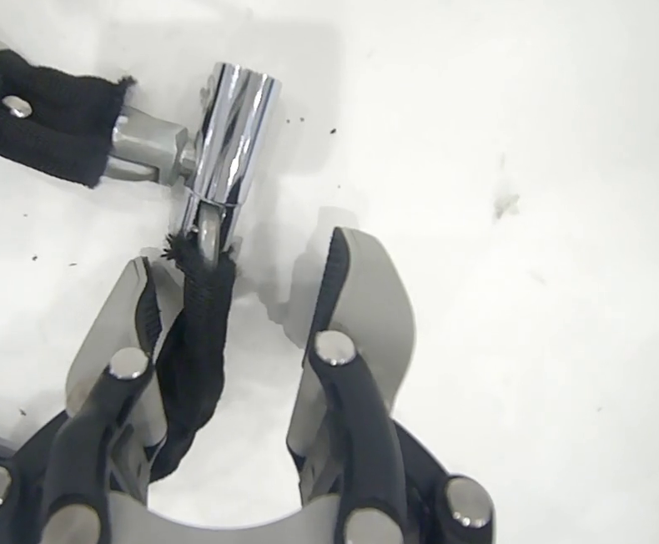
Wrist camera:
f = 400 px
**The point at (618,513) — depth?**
approx. 8.0 inches

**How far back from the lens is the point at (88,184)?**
approx. 3.4 inches

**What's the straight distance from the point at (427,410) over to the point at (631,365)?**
approx. 3.1 inches

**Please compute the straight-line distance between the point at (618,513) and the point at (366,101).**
approx. 8.5 inches

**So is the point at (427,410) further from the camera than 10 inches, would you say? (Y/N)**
N

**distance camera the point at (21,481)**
approx. 2.3 inches

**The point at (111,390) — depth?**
approx. 2.7 inches

